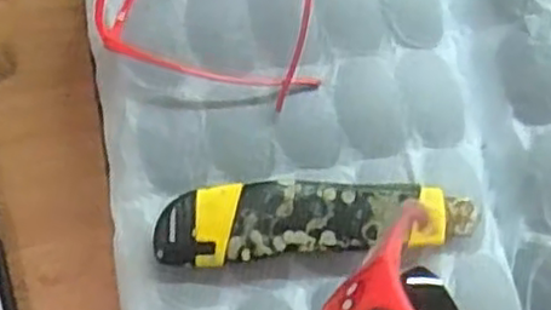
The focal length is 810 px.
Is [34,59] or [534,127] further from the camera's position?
[34,59]

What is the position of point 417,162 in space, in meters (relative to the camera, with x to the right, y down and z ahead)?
(0.075, 0.004, 0.428)

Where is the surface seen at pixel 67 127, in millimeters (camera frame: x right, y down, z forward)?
(-137, -18, 536)

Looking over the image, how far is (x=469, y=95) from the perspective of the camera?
1.475 ft

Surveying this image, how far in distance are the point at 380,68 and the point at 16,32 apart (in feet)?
0.85

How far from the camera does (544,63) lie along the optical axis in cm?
42.7

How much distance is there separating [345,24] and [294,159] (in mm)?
79

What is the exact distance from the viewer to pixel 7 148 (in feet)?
1.75

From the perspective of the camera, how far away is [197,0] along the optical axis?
0.44 meters

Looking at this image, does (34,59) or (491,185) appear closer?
(491,185)

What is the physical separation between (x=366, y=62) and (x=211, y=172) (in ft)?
0.34

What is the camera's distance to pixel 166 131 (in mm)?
425

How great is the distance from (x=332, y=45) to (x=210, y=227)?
0.12 metres

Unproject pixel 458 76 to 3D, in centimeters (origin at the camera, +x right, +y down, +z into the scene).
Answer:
(10.2, -4.4, 45.1)

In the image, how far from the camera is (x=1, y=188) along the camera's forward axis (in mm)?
523

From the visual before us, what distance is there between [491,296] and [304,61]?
0.513ft

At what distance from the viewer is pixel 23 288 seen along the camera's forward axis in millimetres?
513

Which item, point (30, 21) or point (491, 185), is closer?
point (491, 185)

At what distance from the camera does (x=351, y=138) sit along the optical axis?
0.43 metres

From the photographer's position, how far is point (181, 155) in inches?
16.65

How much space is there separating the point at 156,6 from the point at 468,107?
0.591ft
